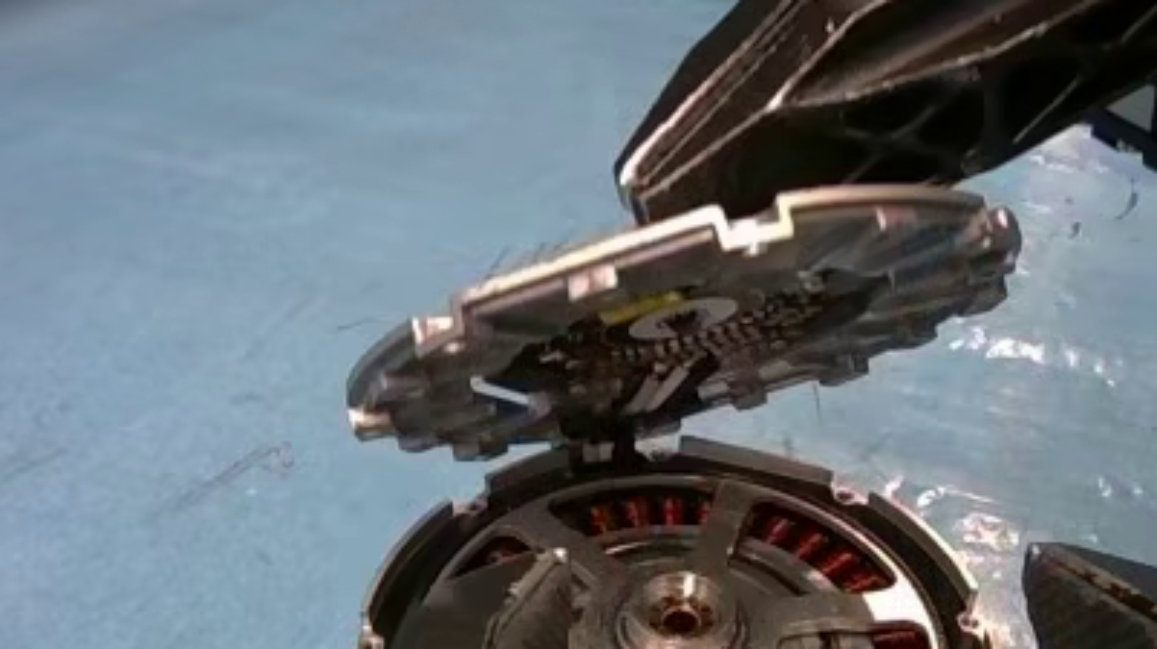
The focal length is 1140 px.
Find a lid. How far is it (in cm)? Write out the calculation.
Location: (665, 321)
Edges: (349, 416), (1015, 225)
Apparent size = √((1015 - 349)² + (416 - 225)²) = 693 px
True size ≈ 7.3 cm
Depth = focal length · true size / apparent size = 1140 · 7.3 / 693 = 12.0 cm
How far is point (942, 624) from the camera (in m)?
0.16
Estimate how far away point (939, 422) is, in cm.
27.3
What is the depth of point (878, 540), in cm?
17.4
